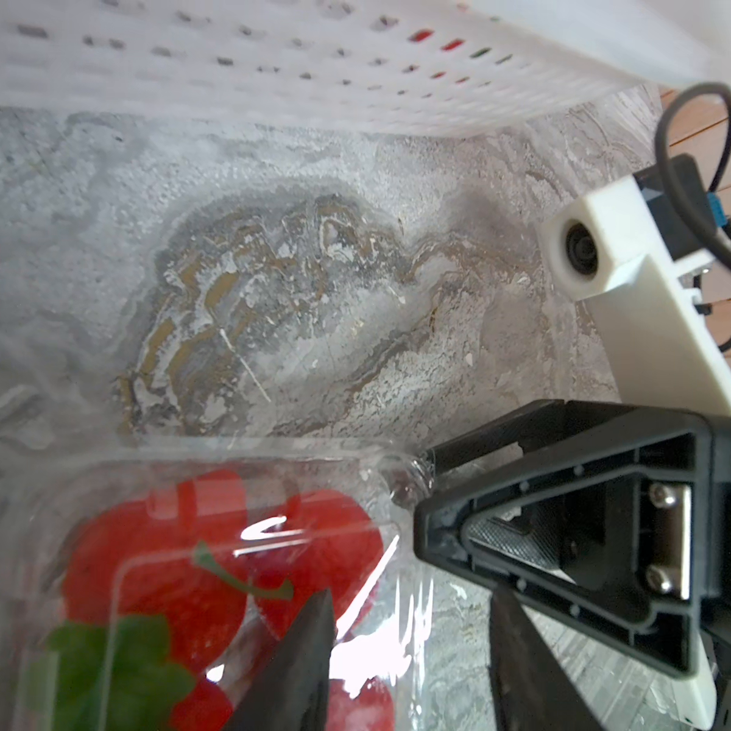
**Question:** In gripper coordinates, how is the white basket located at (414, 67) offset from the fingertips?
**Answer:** 0.0 inches right, 4.2 inches up, 2.5 inches forward

